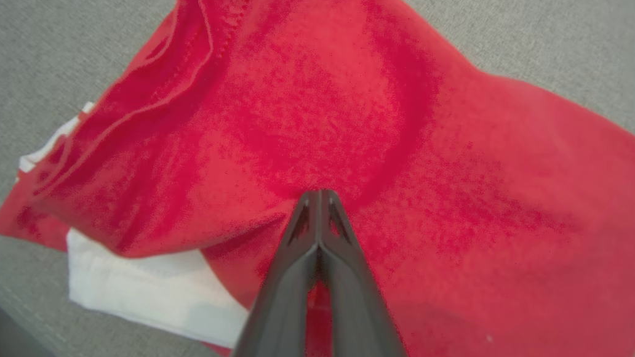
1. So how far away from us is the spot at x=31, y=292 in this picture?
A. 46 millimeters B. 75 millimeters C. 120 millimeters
C
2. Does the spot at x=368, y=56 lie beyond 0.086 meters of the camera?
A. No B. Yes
B
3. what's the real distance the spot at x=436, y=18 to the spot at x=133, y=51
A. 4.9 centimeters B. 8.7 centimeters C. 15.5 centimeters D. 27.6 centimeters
C
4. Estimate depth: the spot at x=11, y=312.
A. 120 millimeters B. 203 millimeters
A
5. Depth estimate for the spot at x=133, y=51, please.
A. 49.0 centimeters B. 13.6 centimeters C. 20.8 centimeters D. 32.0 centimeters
B
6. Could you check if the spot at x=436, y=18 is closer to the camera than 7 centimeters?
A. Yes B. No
B
